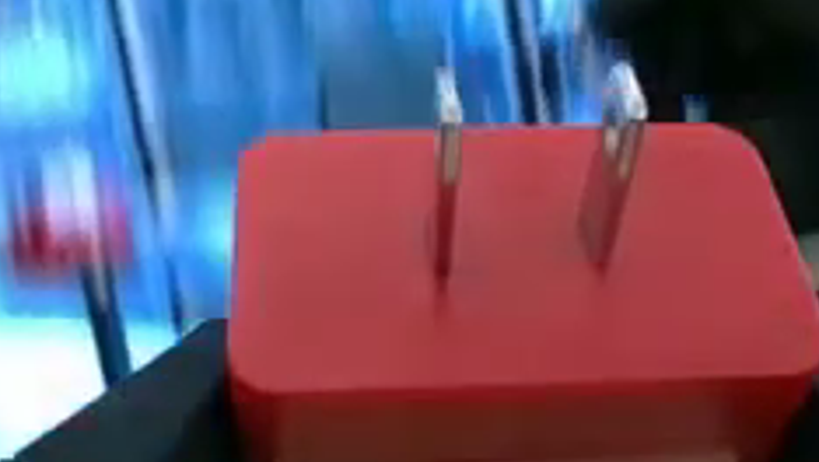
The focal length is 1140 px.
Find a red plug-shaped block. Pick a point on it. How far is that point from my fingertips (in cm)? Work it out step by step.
Where the fingertips would meet: at (493, 374), depth ≈ 11.0 cm
Red plug-shaped block: at (530, 334), depth ≈ 8.7 cm
Forward = object depth − fingertip depth = 8.7 − 11.0 = -2.3 cm
Right of the fingertips ≈ 0.1 cm
Down from the fingertips ≈ -0.7 cm
Straight-line distance = √(forward² + right² + down²) = √((-2.3)² + 0.1² + (-0.7)²) = 2.4 cm
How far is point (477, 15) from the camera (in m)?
3.25
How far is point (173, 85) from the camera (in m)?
3.69
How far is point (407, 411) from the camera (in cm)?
8.5
